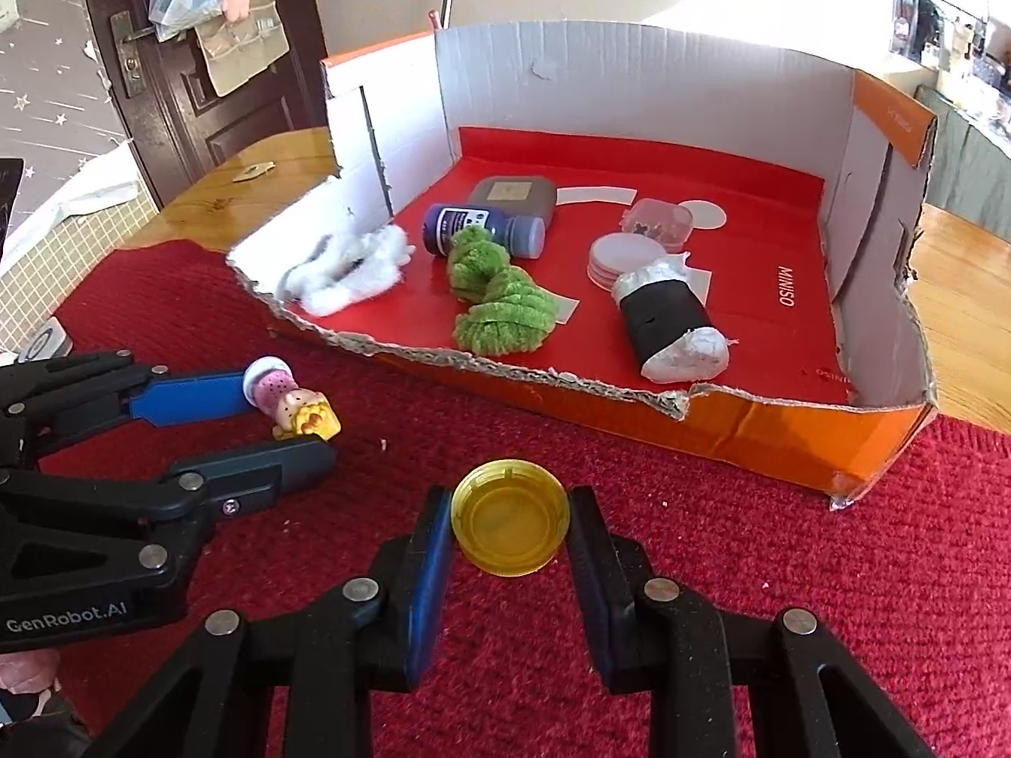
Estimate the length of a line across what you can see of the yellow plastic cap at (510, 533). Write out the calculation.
Real size: about 3.0 cm
Edge pixels: (510, 459), (510, 577)
Size in pixels = 577 - 459 = 118 px
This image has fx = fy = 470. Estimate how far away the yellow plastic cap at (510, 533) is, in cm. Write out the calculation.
Distance from the camera = focal length * real size / size in pixels = 470 * 3.0 / 118 = 11.9 cm
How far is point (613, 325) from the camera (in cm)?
18.6
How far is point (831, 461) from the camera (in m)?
0.107
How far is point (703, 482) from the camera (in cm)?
14.0
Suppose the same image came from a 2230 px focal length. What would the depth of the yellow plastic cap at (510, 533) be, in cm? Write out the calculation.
Distance from the camera = focal length * real size / size in pixels = 2230 * 3.0 / 118 = 56.7 cm
